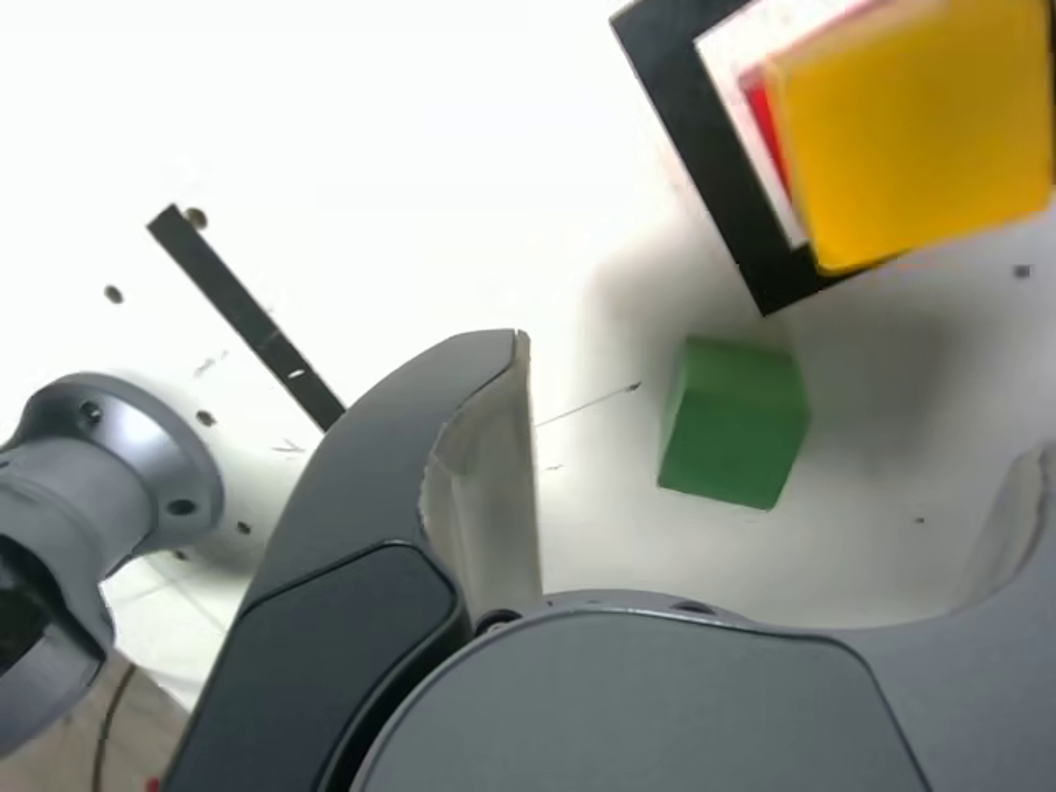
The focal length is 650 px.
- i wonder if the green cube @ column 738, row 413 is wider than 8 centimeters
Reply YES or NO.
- NO.
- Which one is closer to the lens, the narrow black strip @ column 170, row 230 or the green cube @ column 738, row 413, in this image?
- That's the green cube.
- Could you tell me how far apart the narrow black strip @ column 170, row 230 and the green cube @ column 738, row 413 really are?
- Around 227 millimeters.
